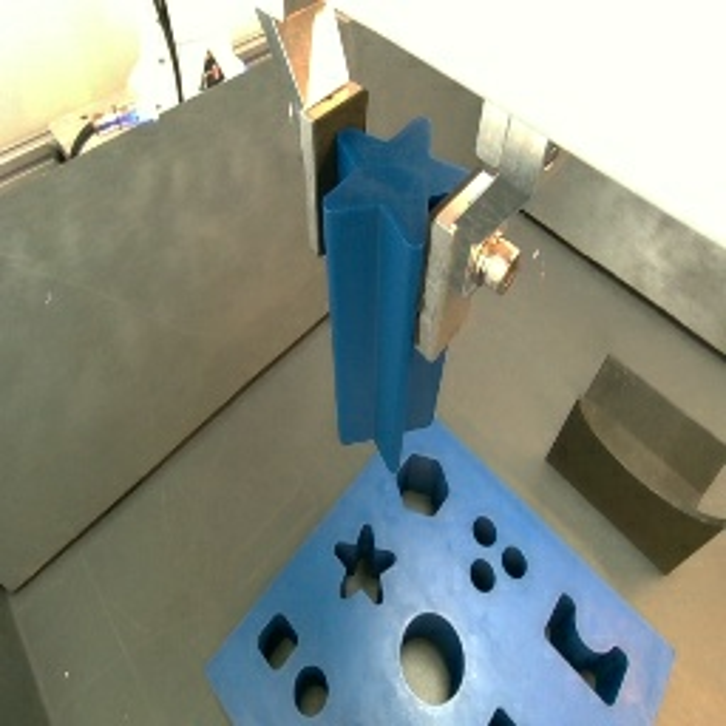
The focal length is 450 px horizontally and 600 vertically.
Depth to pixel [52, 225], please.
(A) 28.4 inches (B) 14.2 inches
B

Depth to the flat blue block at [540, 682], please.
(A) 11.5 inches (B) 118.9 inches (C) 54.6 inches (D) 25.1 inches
A

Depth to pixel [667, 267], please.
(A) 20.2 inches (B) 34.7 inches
A

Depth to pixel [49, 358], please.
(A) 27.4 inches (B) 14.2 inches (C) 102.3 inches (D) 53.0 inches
B

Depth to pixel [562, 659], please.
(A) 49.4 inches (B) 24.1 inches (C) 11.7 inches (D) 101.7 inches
C

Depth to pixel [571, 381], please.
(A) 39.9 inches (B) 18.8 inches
B

